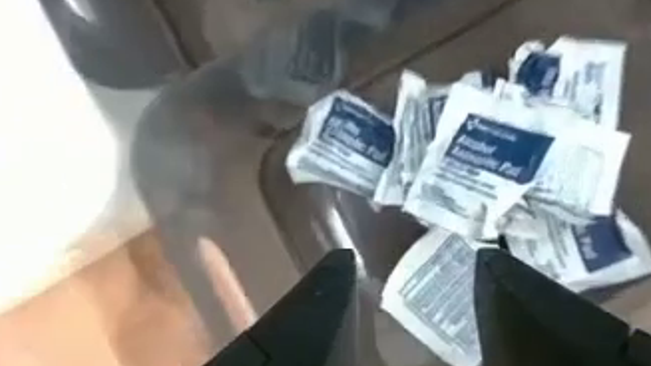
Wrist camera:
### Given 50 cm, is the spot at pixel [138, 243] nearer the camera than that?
yes

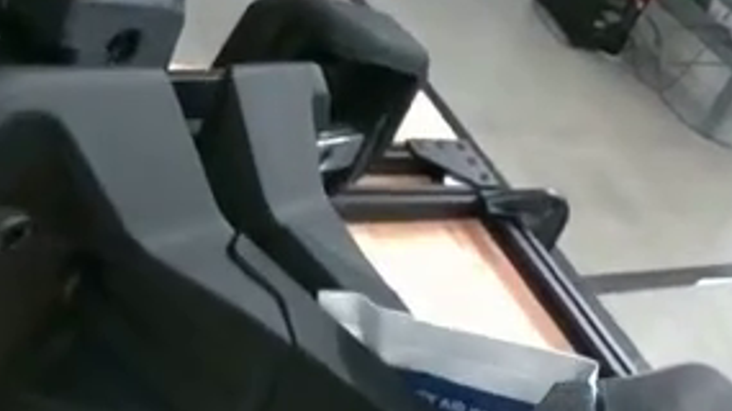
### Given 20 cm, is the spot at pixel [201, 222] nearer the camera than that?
yes

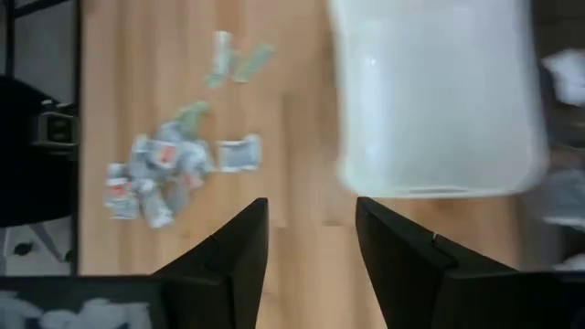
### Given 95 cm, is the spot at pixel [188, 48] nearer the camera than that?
yes

